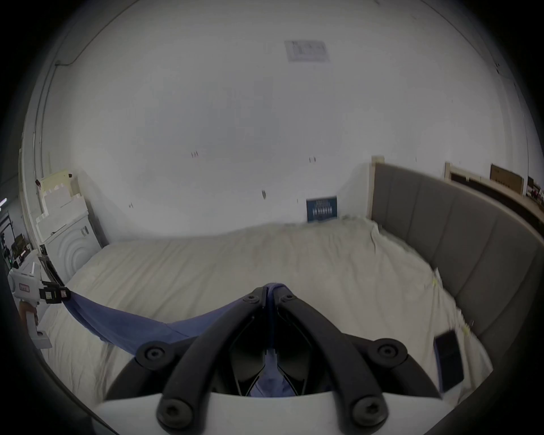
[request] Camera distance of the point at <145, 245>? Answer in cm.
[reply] Seen from the camera, the point at <145, 245> lies at a depth of 84.2 cm.
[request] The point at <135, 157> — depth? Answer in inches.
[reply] The distance from the camera to the point at <135, 157> is 29.0 in.
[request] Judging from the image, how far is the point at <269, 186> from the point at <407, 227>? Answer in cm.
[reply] Taking depth into account, the point at <269, 186> and the point at <407, 227> are 67.0 cm apart.
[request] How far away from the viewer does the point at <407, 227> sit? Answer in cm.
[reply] From the lens, the point at <407, 227> is about 47.1 cm away.
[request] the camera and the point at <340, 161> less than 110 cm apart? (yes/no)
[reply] Yes
